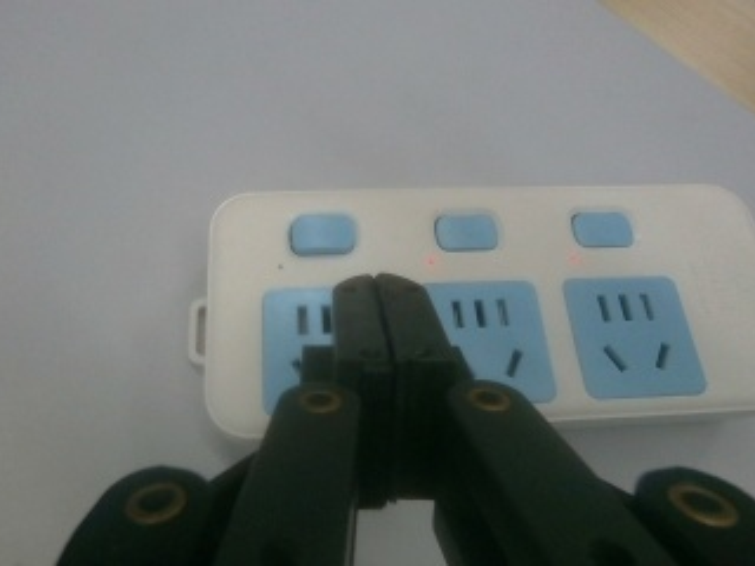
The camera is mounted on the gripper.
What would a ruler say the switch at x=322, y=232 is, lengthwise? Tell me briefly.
Roughly 18 millimeters.

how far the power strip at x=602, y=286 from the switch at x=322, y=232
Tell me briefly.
Estimated: 82 millimeters.

